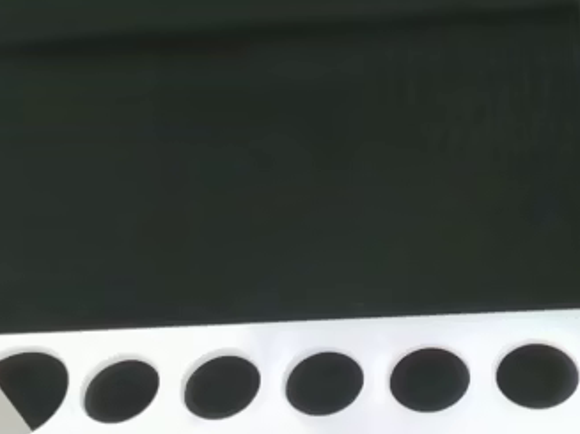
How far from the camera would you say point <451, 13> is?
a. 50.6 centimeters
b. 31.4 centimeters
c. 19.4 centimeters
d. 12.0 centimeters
a
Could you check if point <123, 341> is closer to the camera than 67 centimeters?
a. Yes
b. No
a
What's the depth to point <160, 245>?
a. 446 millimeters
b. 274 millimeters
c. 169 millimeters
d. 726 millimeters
a
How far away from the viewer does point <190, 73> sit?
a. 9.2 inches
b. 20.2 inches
b
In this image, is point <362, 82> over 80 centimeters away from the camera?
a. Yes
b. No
b
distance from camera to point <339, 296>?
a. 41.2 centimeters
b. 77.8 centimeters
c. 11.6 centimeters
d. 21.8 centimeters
a
